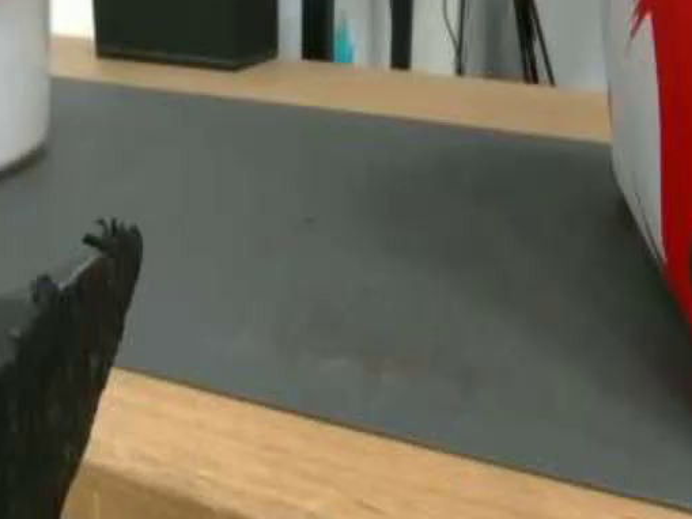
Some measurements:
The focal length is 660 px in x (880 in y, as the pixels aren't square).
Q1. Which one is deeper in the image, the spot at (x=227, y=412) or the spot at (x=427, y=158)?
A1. the spot at (x=427, y=158)

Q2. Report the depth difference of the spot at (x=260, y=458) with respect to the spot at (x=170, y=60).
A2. -582 mm

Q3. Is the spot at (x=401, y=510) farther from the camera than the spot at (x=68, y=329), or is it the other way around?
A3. the spot at (x=401, y=510)

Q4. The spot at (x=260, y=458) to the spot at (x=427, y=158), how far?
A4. 316 mm

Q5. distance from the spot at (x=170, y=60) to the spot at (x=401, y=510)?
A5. 692 mm

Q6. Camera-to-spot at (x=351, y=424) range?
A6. 257 mm

